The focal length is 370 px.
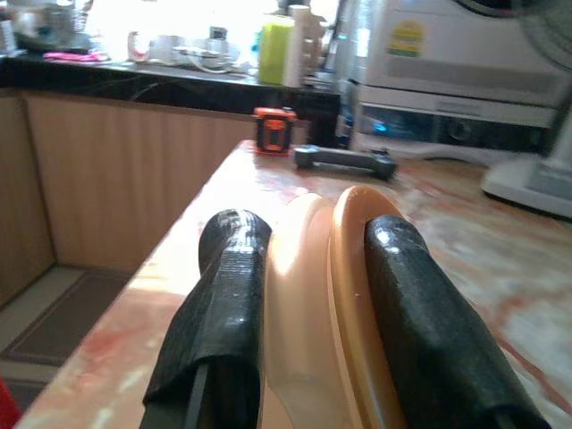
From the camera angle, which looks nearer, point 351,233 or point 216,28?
point 351,233

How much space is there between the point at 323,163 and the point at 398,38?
0.430 metres

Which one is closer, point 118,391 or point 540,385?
point 118,391

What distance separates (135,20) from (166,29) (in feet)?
0.401

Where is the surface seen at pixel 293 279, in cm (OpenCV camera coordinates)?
(0.1, 1.4, 7.8)

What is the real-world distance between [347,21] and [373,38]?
0.236m

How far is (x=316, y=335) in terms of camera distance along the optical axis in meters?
0.071

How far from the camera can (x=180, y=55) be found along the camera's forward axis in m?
1.389

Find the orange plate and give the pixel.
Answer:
(322, 305)

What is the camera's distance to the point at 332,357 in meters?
0.069

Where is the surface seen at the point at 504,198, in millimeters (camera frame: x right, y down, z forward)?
(400, -27, 672)

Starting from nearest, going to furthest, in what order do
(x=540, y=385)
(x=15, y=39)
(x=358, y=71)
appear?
(x=540, y=385)
(x=358, y=71)
(x=15, y=39)

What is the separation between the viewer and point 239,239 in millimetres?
89

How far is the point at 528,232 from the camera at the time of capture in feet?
1.779

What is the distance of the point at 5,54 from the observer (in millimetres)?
1145

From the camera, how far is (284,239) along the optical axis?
8.8 centimetres

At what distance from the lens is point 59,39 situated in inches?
53.14

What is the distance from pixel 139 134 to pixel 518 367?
118.1 cm
